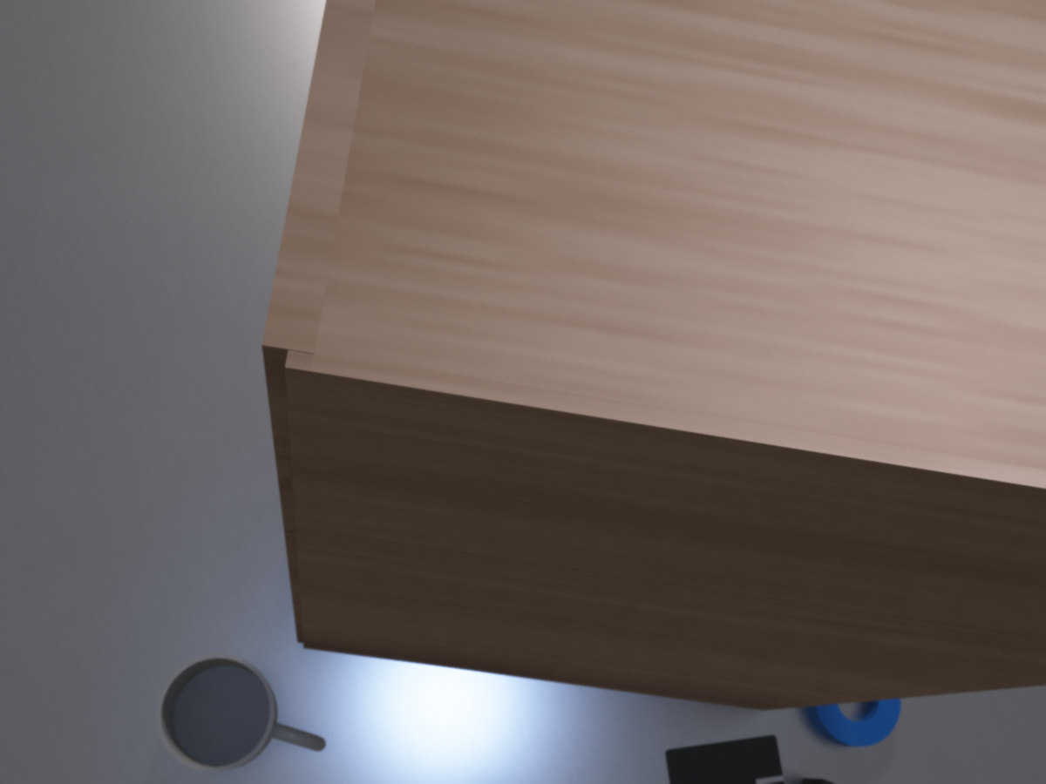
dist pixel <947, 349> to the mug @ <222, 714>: 747 mm.
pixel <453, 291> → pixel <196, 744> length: 733 mm.
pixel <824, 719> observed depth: 969 mm.
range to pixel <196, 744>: 912 mm.
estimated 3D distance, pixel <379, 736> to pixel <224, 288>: 353 mm.
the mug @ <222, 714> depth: 920 mm.
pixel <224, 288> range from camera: 1004 mm.
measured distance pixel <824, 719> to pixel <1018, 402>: 743 mm.
